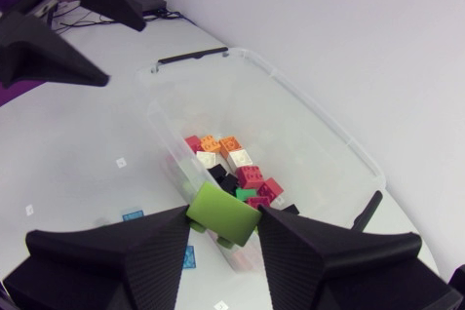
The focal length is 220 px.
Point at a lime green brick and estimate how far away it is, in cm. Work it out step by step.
Location: (224, 213)
Opposite edges: (193, 198), (250, 235)
Size in pixels = sqrt((250 - 193)**2 + (235 - 198)**2) = 68 px
Actual size ~ 3.2 cm
Depth = focal length * actual size / size in pixels = 220 * 3.2 / 68 = 10.4 cm
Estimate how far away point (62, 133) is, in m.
0.360
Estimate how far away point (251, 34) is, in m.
0.601
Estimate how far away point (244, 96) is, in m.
0.351
